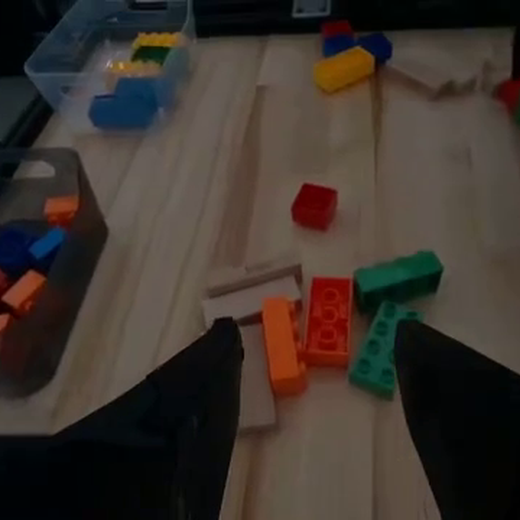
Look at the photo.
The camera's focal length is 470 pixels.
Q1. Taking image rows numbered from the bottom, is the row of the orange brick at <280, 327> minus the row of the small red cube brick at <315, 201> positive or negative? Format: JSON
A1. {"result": "negative"}

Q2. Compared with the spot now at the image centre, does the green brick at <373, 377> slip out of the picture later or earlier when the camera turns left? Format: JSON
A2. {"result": "earlier"}

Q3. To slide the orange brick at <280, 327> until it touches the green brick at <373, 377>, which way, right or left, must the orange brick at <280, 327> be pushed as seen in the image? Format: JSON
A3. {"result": "right"}

